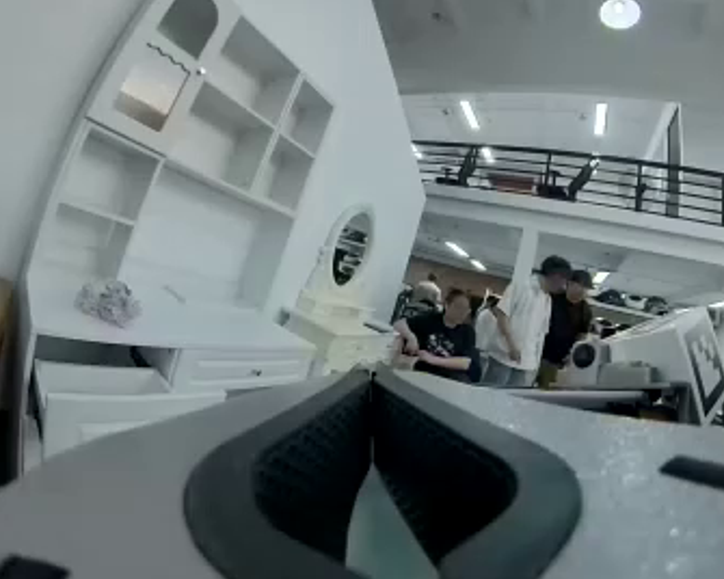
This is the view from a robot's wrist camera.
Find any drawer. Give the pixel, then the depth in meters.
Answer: (106, 407), 0.73 m
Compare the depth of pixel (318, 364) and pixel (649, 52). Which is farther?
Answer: pixel (649, 52)
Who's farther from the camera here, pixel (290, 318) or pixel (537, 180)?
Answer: pixel (537, 180)
